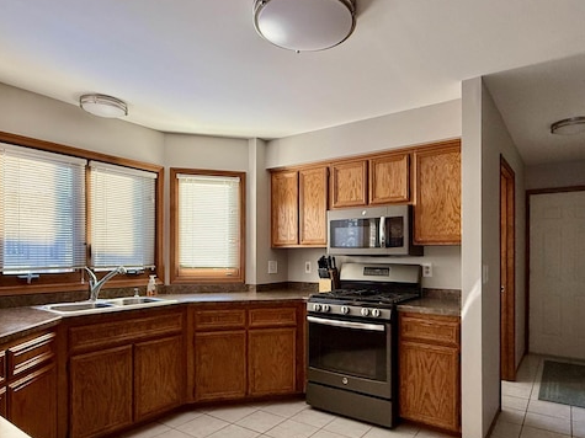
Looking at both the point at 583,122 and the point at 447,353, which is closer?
the point at 447,353

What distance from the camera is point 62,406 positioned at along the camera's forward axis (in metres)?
2.44

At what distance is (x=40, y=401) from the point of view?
2265mm

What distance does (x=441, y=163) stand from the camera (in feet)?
10.2

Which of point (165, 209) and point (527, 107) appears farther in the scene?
point (165, 209)

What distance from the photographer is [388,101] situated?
3136 millimetres

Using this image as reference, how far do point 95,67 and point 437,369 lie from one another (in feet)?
9.72

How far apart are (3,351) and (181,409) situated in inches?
61.6

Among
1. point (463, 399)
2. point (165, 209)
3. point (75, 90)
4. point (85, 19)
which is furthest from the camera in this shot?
point (165, 209)

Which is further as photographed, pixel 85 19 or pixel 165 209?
pixel 165 209

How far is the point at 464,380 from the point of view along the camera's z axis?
99.6 inches

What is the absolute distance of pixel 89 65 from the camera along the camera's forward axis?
2615 millimetres

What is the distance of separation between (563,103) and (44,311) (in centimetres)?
396

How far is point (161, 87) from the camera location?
293 cm

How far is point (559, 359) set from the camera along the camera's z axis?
4459 millimetres

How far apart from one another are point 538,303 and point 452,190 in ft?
9.06

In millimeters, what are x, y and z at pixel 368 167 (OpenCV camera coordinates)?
(667, -433, 3500)

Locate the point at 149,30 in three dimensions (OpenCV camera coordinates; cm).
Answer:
(-73, -96, 219)

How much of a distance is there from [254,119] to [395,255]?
1.68 m

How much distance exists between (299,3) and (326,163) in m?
2.05

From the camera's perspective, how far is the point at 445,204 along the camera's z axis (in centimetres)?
307

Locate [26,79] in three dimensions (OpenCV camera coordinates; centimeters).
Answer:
(-176, -92, 285)

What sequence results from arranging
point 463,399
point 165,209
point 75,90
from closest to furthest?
point 463,399, point 75,90, point 165,209
